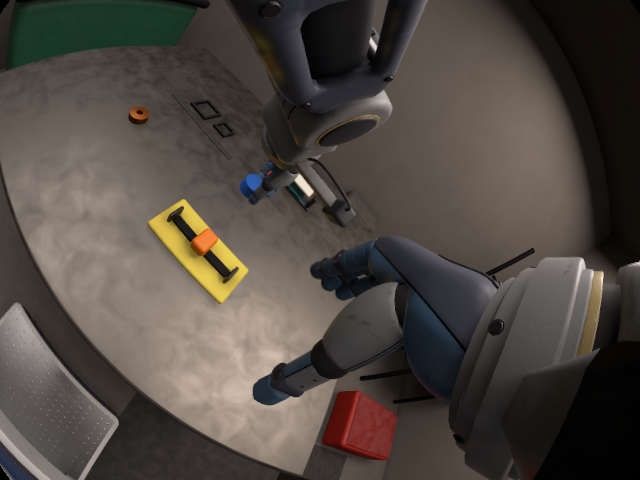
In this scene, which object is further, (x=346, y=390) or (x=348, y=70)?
(x=346, y=390)

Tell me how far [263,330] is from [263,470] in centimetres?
110.7

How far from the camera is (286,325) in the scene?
20.35 inches

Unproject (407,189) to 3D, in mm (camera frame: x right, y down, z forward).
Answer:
(661, -382, 1675)

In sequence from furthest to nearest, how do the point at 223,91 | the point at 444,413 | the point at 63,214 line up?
the point at 444,413 → the point at 223,91 → the point at 63,214

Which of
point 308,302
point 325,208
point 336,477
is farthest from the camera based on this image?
point 336,477

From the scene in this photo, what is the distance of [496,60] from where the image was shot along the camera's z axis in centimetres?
93.0

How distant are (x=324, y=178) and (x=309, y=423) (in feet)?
2.933

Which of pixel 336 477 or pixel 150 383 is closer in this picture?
pixel 150 383

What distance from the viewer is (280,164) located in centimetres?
21.8

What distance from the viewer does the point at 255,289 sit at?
19.83 inches

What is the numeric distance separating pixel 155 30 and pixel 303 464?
1.852 metres

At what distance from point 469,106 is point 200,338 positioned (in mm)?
1833

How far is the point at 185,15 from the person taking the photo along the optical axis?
0.733 meters

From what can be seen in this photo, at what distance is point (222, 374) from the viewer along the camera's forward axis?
0.356 meters

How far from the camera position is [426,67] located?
1156 mm

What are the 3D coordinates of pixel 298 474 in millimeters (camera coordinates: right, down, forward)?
(-46, 496, 322)

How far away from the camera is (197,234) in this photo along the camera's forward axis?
0.443 metres

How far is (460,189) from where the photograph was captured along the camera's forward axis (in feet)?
5.006

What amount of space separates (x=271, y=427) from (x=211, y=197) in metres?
0.529

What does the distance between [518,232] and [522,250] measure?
20.7cm

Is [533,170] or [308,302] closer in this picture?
[308,302]

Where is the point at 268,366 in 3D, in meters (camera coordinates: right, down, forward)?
(-0.106, 0.261, 0.431)
